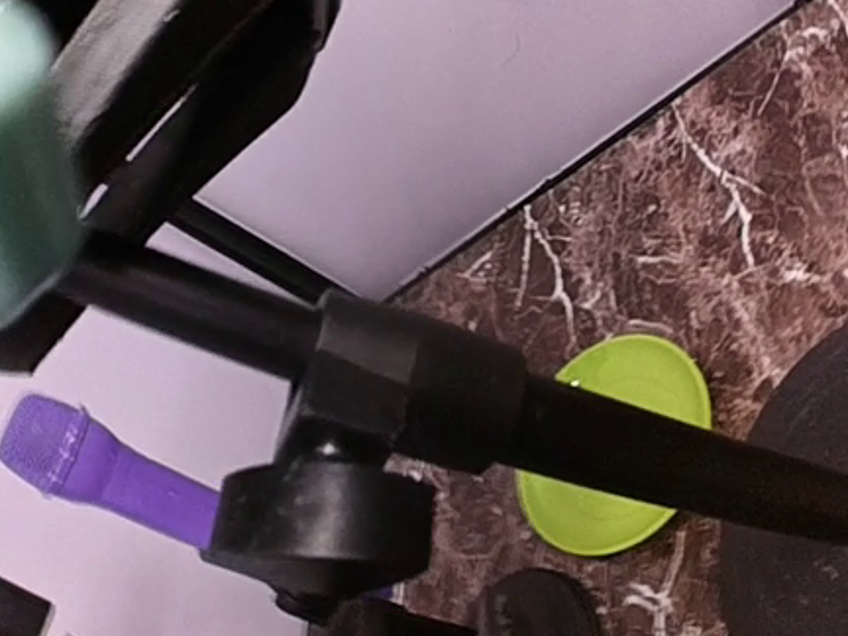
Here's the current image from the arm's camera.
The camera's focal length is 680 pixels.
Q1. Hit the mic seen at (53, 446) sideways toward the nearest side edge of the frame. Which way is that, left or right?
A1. left

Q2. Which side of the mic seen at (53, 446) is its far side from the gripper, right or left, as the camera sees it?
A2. left

